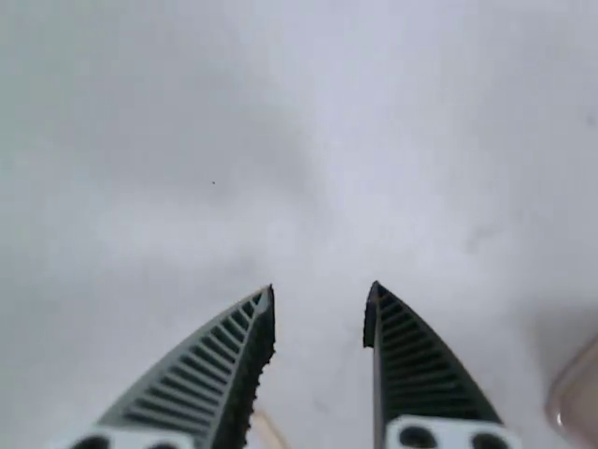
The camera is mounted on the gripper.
**depth from camera for point column 97, row 433**
About 7.5 centimeters.

**Would point column 312, row 274 be more than 8 centimeters from the camera in this shot? Yes or no?**
Yes.

**Give an estimate of the distance between point column 312, row 274 and point column 36, row 152.**
About 11.1 centimeters.

**Depth reading at point column 36, row 152?**
About 15.3 centimeters.

**What depth would a depth sensor at the camera report for point column 216, row 267?**
About 16.3 centimeters.

**Say the depth of point column 133, row 24.**
About 15.1 centimeters.

**Would point column 527, row 172 be more than 10 centimeters from the camera in this shot? Yes or no?**
Yes.

**What depth does the camera see point column 127, row 46 at?**
About 15.2 centimeters.

